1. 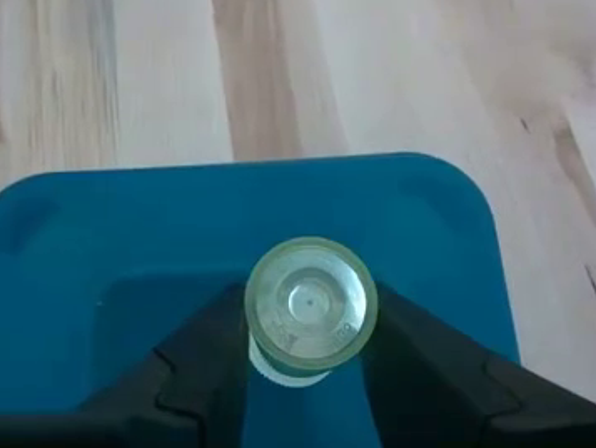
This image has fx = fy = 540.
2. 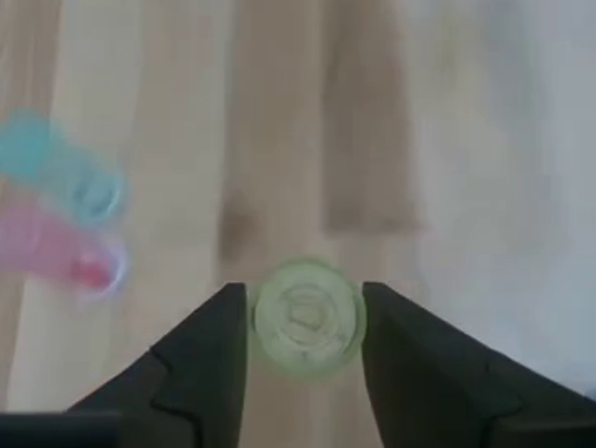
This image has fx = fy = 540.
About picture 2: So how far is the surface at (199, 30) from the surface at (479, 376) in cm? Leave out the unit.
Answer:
22.7
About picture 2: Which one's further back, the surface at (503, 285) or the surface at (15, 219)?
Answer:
surface at (503, 285)
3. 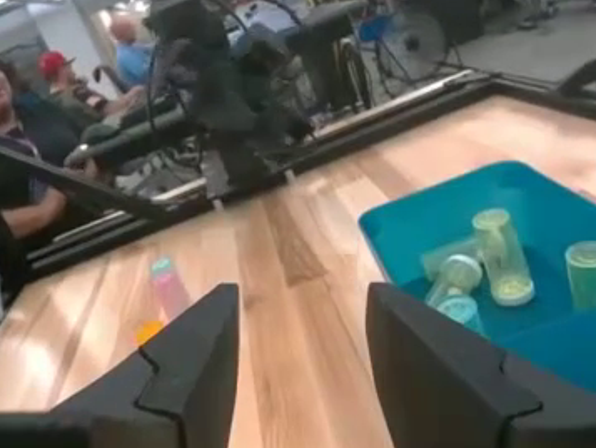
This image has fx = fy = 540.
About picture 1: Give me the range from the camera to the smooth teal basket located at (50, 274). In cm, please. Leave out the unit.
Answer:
15.7
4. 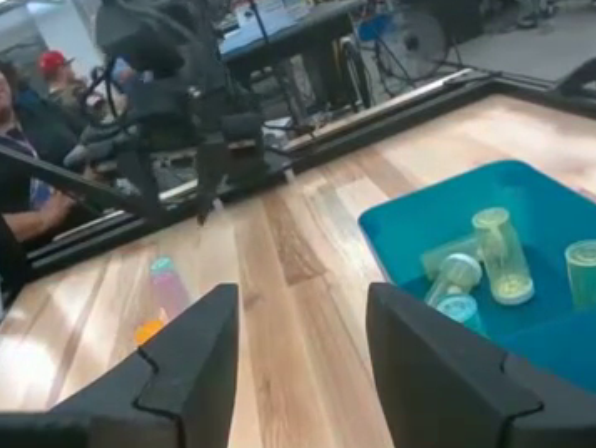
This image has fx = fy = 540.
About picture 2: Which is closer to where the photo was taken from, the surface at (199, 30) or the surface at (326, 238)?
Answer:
surface at (326, 238)
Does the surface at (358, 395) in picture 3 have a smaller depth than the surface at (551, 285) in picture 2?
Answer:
No
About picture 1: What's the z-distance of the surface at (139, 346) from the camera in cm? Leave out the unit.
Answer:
18.2
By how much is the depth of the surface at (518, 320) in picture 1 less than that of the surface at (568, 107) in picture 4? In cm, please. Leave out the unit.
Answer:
43.3
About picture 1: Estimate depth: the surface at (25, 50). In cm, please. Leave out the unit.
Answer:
22.4
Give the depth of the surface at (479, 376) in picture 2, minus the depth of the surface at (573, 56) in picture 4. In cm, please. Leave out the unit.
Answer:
-304.0
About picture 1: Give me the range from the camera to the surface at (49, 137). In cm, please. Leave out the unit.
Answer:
21.0
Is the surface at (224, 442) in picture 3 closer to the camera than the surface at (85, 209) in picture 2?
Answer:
Yes
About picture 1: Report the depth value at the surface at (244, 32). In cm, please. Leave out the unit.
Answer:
23.0
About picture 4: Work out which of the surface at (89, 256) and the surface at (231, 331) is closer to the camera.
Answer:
surface at (231, 331)
